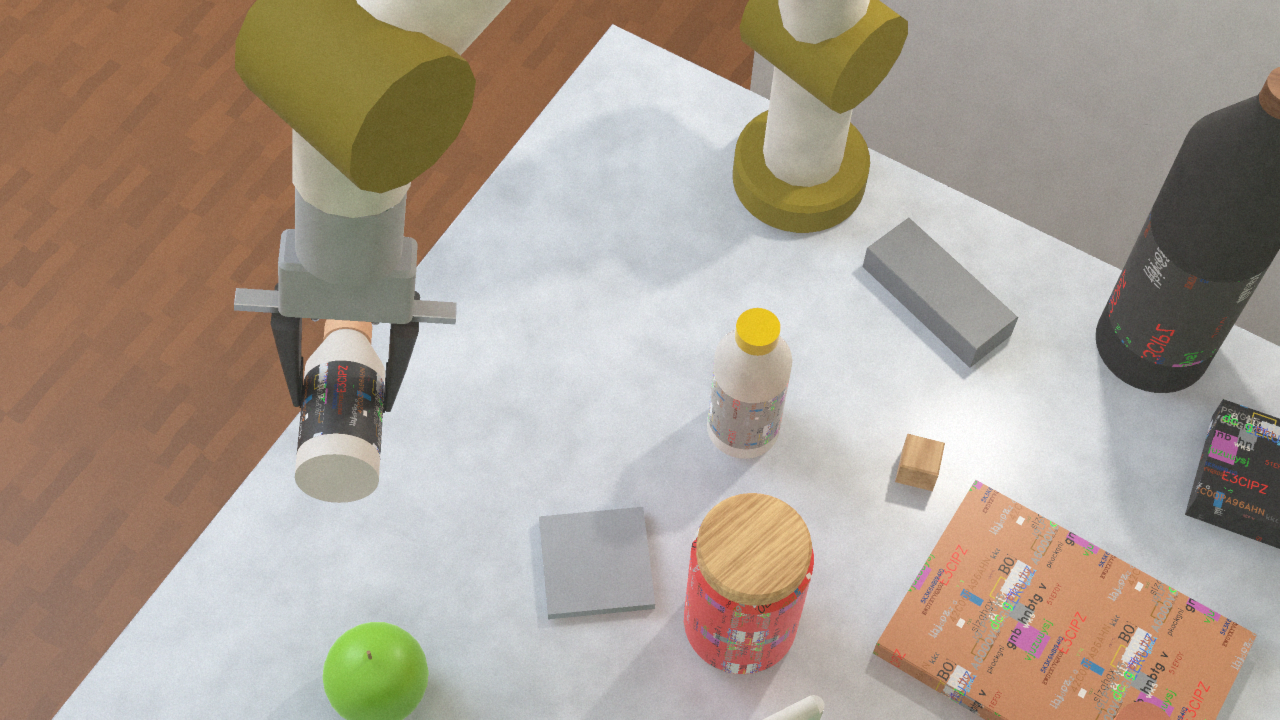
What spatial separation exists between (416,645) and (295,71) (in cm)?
45.5

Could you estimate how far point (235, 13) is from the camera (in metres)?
2.302

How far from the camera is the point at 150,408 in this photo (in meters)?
2.007

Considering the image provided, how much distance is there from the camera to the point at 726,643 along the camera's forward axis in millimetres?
1152

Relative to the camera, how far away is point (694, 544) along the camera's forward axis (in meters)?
1.122

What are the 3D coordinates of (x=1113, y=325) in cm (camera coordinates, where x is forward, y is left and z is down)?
(129.8, -35.1, -2.6)

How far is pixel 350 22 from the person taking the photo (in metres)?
0.841

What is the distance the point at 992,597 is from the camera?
121.3 centimetres

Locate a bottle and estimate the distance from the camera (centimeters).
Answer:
(341, 416), 103.8 centimeters

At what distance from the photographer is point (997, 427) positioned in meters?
1.301

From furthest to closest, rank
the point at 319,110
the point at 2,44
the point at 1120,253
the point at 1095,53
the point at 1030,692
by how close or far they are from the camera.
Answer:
the point at 2,44 > the point at 1120,253 > the point at 1095,53 > the point at 1030,692 > the point at 319,110

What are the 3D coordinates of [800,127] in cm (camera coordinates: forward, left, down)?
(130.2, -11.9, -17.3)

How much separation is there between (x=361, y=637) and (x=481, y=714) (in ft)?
0.336

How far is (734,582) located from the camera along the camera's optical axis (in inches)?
42.89

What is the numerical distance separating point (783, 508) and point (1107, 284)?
40.2cm

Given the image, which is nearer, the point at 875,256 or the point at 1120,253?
the point at 875,256

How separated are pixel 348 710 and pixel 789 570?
0.302 m

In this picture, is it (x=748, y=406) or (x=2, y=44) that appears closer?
(x=748, y=406)
